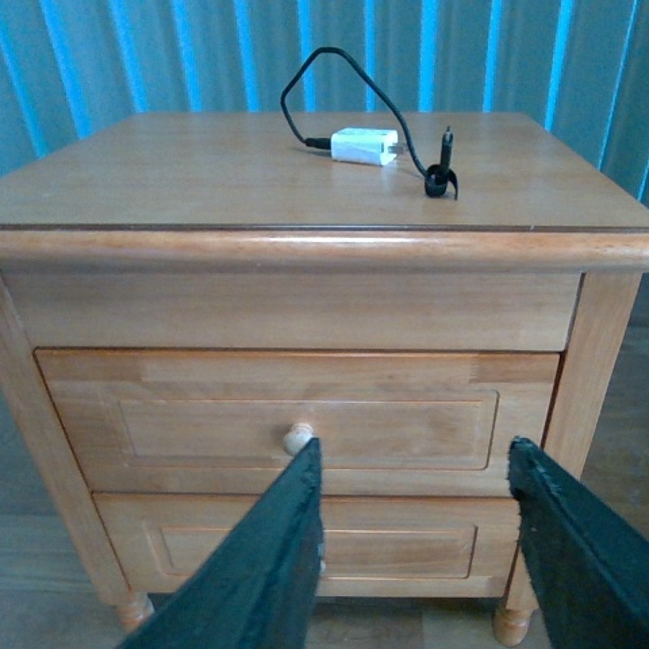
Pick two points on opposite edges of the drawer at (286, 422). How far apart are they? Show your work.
True size ~ 36.6 cm
Opposite edges: (62, 420), (543, 425)
Apparent size = sqrt((543 - 62)**2 + (425 - 420)**2) = 481 px
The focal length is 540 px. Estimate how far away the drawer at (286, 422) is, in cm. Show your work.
Depth = focal length * true size / apparent size = 540 * 36.6 / 481 = 41.1 cm
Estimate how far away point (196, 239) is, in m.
0.317
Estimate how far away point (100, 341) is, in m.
0.370
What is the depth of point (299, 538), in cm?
7.6
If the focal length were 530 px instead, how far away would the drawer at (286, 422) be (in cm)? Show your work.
Depth = focal length * true size / apparent size = 530 * 36.6 / 481 = 40.3 cm
